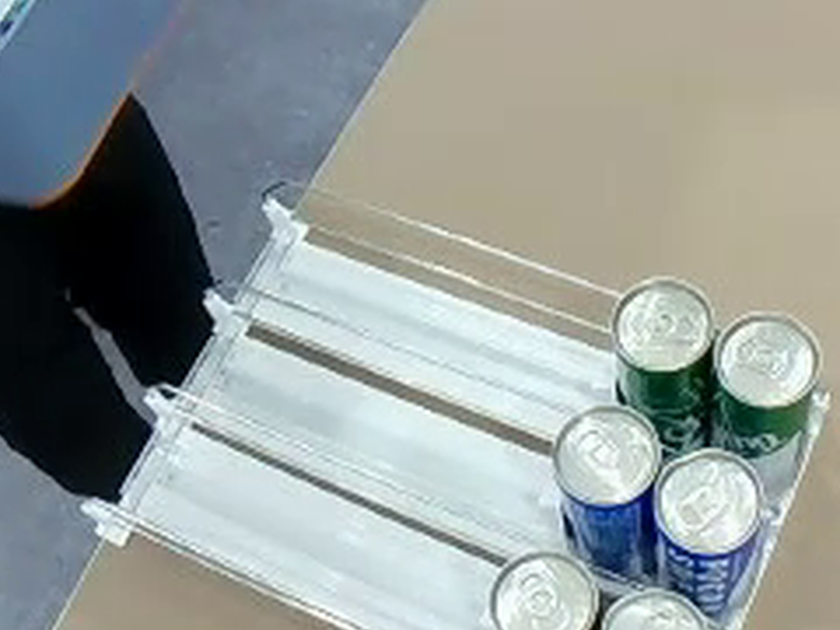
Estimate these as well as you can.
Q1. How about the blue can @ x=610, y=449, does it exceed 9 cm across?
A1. No

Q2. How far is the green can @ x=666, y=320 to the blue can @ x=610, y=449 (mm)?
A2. 74 mm

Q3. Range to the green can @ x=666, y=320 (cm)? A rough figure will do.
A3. 62 cm

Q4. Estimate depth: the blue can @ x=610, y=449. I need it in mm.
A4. 590 mm

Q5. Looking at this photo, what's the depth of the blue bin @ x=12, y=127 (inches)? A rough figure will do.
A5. 22 in

